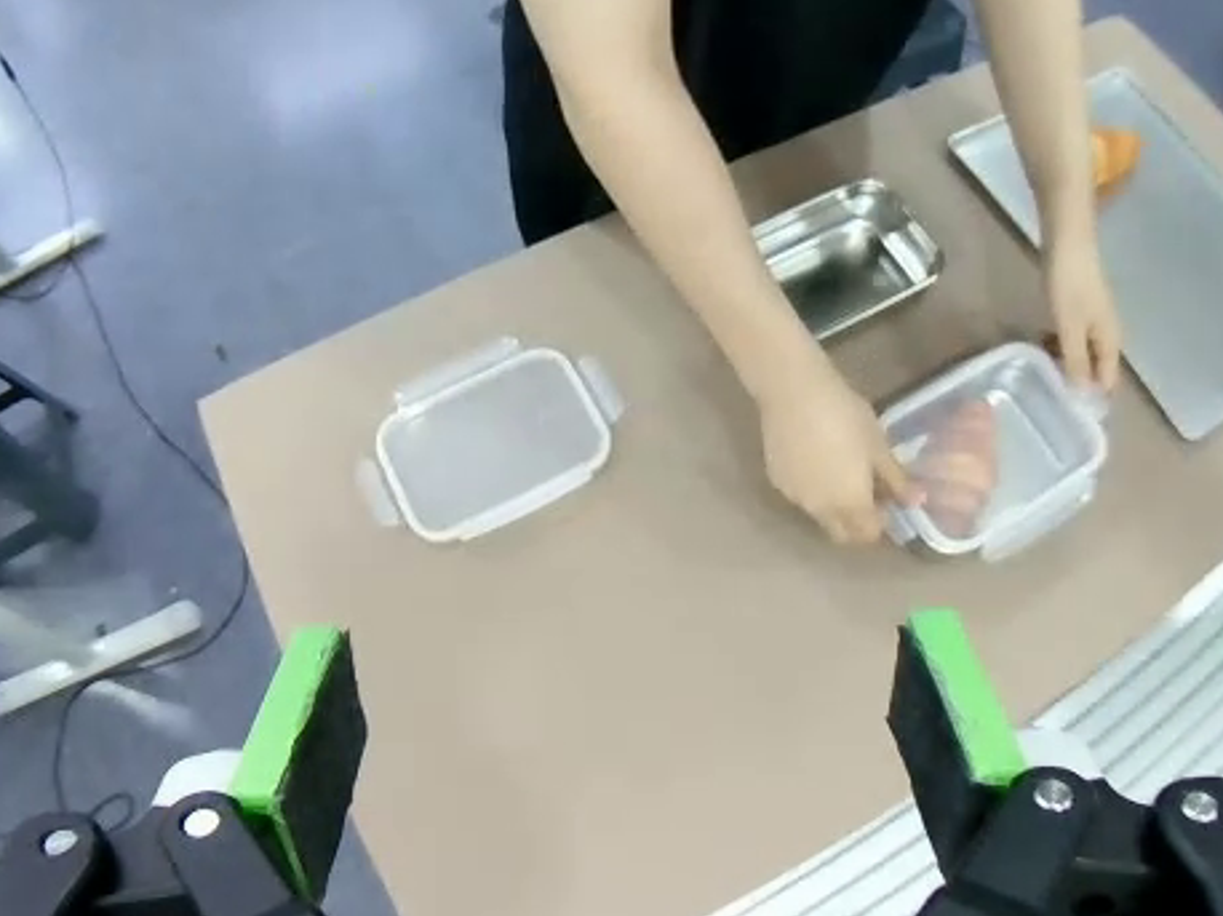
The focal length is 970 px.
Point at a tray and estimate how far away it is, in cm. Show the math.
Pixel: (850, 255)
Edges: (821, 195), (881, 311)
Span in pixels = sqrt((881 - 821)**2 + (311 - 195)**2) = 131 px
Physical span ~ 12.3 cm
Depth = focal length * physical span / span in pixels = 970 * 12.3 / 131 = 91.1 cm
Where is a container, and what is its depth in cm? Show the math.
Pixel: (500, 433)
Edges: (366, 500), (608, 379)
Span in pixels = sqrt((608 - 366)**2 + (500 - 379)**2) = 271 px
Physical span ~ 23.4 cm
Depth = focal length * physical span / span in pixels = 970 * 23.4 / 271 = 83.8 cm
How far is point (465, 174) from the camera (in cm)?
207.0
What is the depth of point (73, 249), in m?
2.016
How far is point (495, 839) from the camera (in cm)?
67.6
